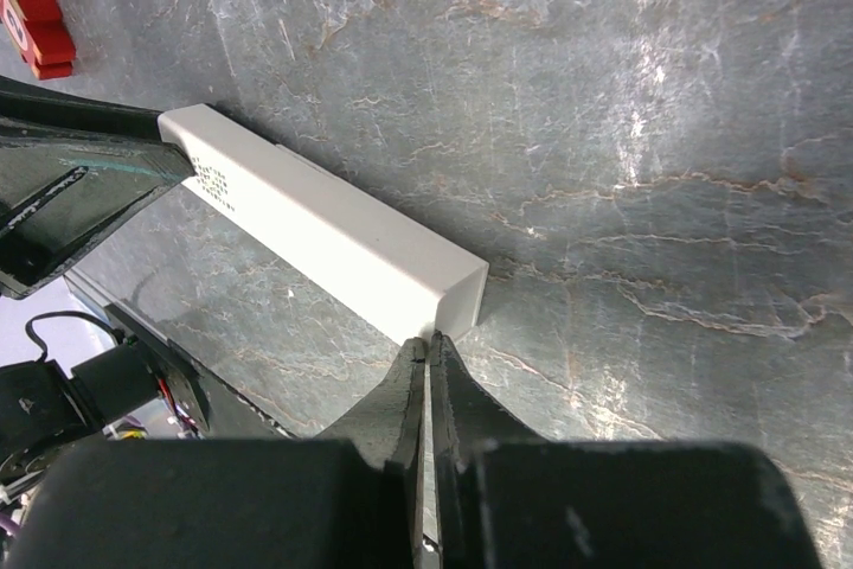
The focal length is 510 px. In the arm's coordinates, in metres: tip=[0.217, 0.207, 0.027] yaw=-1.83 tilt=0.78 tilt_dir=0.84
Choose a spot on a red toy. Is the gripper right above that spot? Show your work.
Red toy: at (46, 56)
Going straight down, the gripper lands at: (471, 314)
Error right in the picture ≈ -0.300 m
Error up in the picture ≈ 0.051 m
Picture right, in the arm's axes = (cos(yaw), sin(yaw)) = (cos(-1.83), sin(-1.83)) = (-0.256, -0.967)
Picture up, in the arm's axes = (-sin(yaw), cos(yaw)) = (0.967, -0.256)
Move = error right × picture right + error up × picture up = -0.300 × (-0.256, -0.967) + 0.051 × (0.967, -0.256) = (0.126, 0.277) m
Target = tip + move = (0.217, 0.207) + (0.126, 0.277) = (0.343, 0.484) m
Length of the move = √(0.126² + 0.277²) = 0.304 m
Lined up (within 0.02 m)? 0.304 ≥ 0.02, so no
